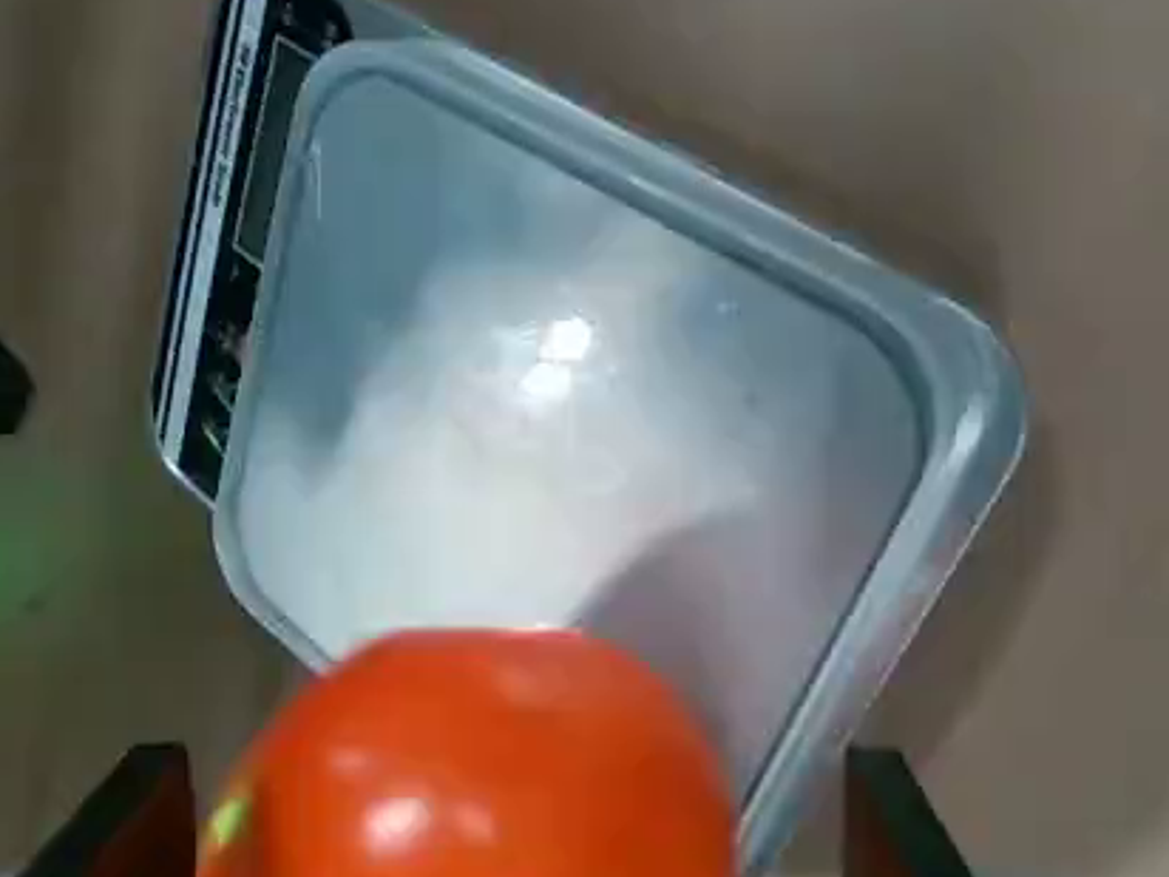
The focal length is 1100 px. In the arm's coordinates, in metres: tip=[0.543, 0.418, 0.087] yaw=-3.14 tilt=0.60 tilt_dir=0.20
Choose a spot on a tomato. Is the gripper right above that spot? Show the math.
Tomato: pixel (452, 847)
Going straight down, the gripper lands at: (525, 755)
Gap right in the picture ≈ -0.001 m
Gap up in the picture ≈ -0.006 m
Picture right, in the arm's axes = (cos(yaw), sin(yaw)) = (cos(-3.14), sin(-3.14)) = (-1.000, -0.002)
Picture up, in the arm's axes = (-sin(yaw), cos(yaw)) = (0.002, -1.000)
Move = gap right × picture right + gap up × picture up = -0.001 × (-1.000, -0.002) + (-0.006) × (0.002, -1.000) = (0.001, 0.006) m
New position = tip + move = (0.543, 0.418) + (0.001, 0.006) = (0.544, 0.424) m
Length of the move = √(0.001² + 0.006²) = 0.006 m
Lined up (within 0.02 m)? 0.006 < 0.02, so yes
